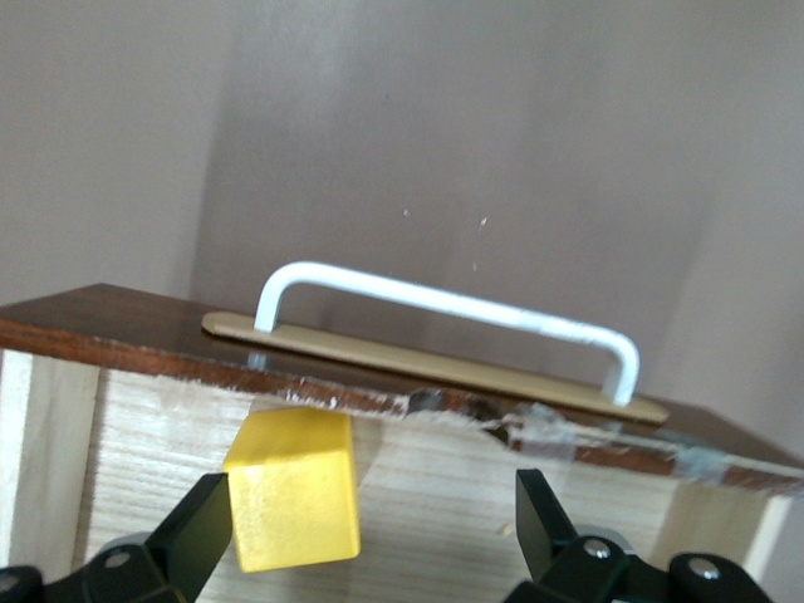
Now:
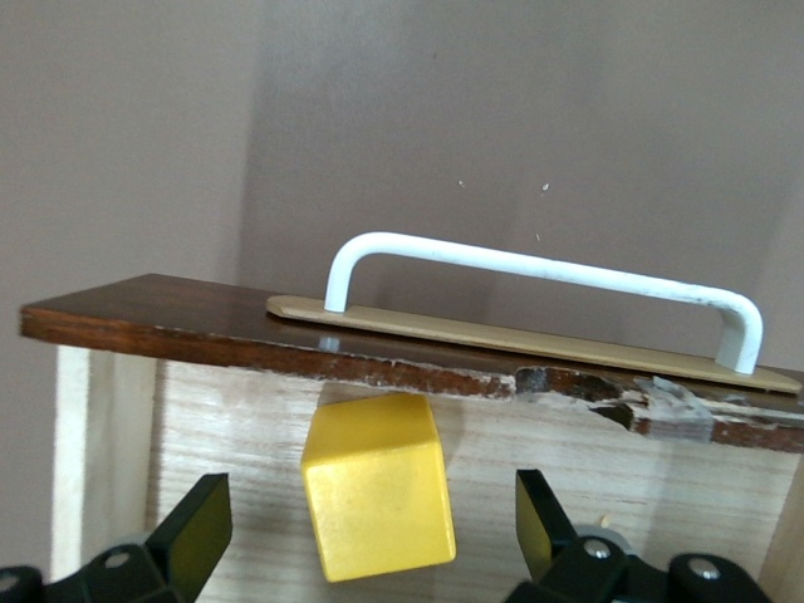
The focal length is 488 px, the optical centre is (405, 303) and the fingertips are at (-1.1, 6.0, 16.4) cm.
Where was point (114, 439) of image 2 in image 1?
[53, 434]
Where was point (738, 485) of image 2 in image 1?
[626, 501]
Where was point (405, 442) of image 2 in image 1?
[317, 450]
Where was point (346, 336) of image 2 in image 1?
[271, 353]
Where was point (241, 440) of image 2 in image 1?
[176, 441]
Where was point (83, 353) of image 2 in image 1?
[27, 357]
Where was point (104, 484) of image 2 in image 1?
[40, 476]
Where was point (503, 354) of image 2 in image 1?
[406, 377]
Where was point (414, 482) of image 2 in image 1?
[323, 485]
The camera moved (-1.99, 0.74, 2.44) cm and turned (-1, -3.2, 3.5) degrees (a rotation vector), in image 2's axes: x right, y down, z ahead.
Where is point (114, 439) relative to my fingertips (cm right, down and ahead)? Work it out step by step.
Same point in image 1: (53, 434)
Lens distortion: small, but the shift is too small to rely on once the turn is undone
Depth by eye ~ 17.4 cm
Right of the camera = (x - centre x) * depth / focal length = (114 - 405) * 17.4 / 488 = -10.4 cm
Down from the camera = (y - centre y) * depth / focal length = (439 - 303) * 17.4 / 488 = 4.8 cm
Offset = (right, down, depth) - fingertips = (-10.4, 4.8, 17.4) - (-1.1, 6.0, 16.4) = (-9.3, -1.2, 1.0) cm
Between the fingers? no
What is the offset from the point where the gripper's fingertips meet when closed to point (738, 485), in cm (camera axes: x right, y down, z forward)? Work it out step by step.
Same point in image 1: (626, 501)
Lens distortion: small
Without the rotation = (626, 501) rotated by (1, 3.2, -3.5) degrees = (670, 482)
Parallax in x = 670 - 738 = -68 px
Pixels from centre = 670 - 405 = 265 px
Depth = (focal length * move right - pixels from centre * move ahead) / parallax = (488 * (-1.99) - 265 * 2.44) / (-68) = (-971.12 - 646.6) / (-68) = -1617.72 / (-68) = 23.8 cm
Right of the camera ~ 16.5 cm
Down from the camera ~ 9.0 cm
Offset = (right, down, depth) - fingertips = (16.5, 9.0, 23.8) - (-1.1, 6.0, 16.4) = (17.6, 3.0, 7.4) cm
Between the fingers? no
